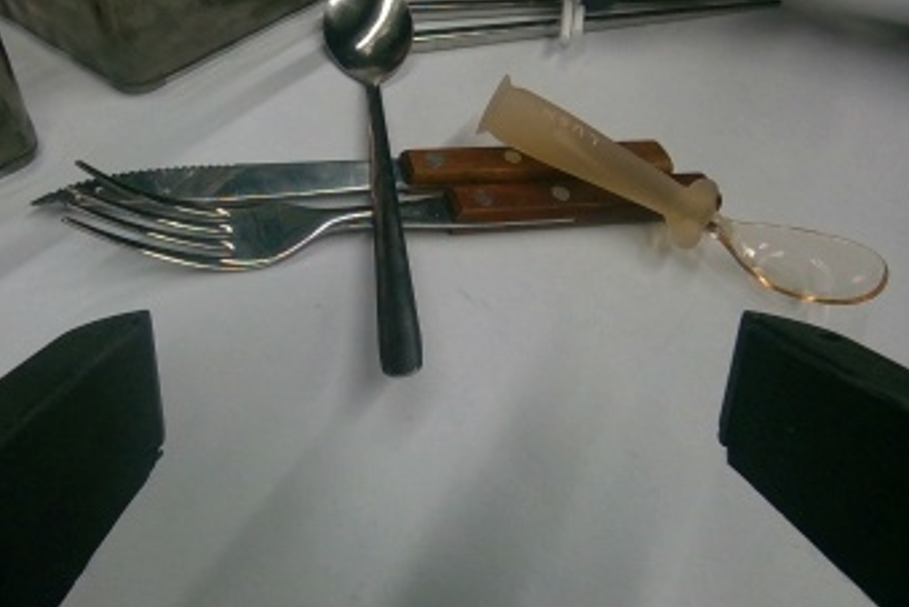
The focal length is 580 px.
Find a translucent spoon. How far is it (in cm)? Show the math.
Position in the image: (819, 268)
Edge pixels: (488, 113), (875, 294)
Apparent span = √((875 − 488)² + (294 − 113)²) = 427 px
True span ≈ 12.6 cm
Distance from the camera = focal length × true span / apparent span = 580 × 12.6 / 427 = 17.1 cm
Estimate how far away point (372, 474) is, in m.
0.133
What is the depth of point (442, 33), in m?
0.250
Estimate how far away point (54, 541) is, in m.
0.061
